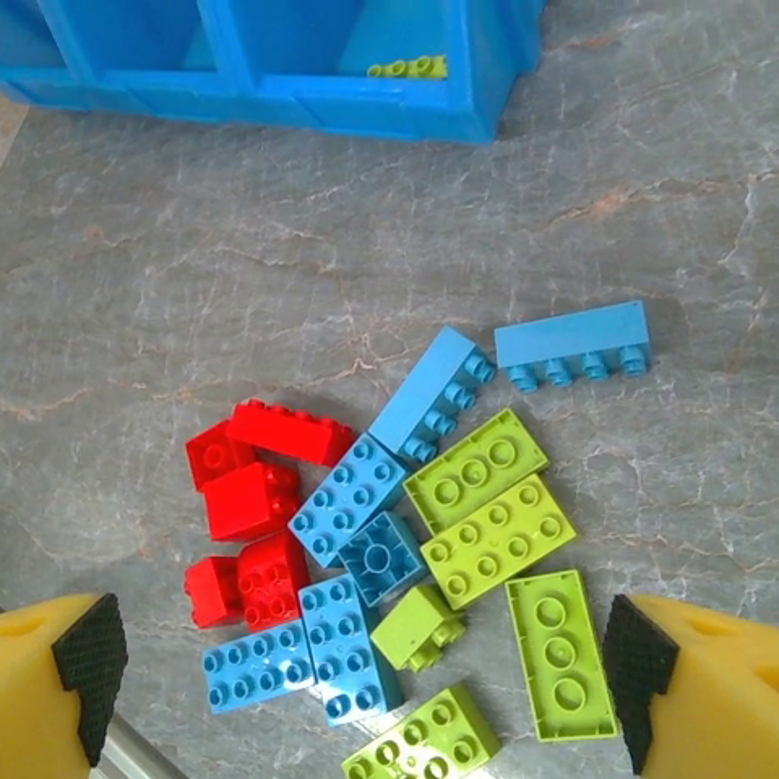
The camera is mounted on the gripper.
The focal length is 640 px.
If you packed items into a bag while scanning the picture left to right, would the red lego seen at 276,429 go in after the lime brick seen at 521,526? no
Which edge of the image, right or left, should be trimmed inward to remove the green lego seen at 572,706 while keeping the red lego seen at 276,429? right
If air were blown at the green lego seen at 572,706 from the outside inward toward the photo's middle, which way would the green lego seen at 572,706 be pushed, left or right? left
If the photo is trimmed a little at a time from the bottom, which of the lime brick seen at 521,526 or the green lego seen at 572,706 gets cut off first? the green lego
